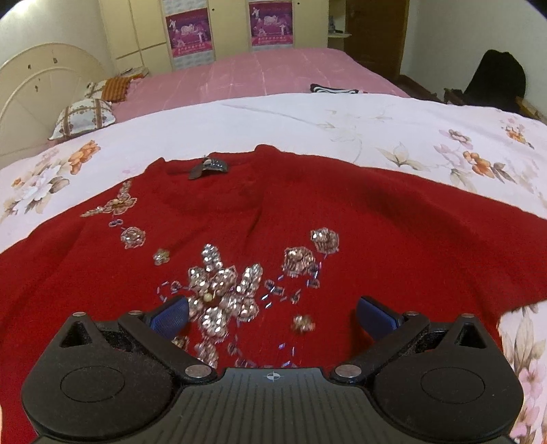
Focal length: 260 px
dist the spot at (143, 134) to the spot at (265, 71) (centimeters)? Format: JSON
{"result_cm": 104.1}
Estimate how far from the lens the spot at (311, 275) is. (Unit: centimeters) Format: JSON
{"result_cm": 16.6}
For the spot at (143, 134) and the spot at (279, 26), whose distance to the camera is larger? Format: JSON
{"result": "spot at (279, 26)"}
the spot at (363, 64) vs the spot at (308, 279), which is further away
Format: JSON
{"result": "spot at (363, 64)"}
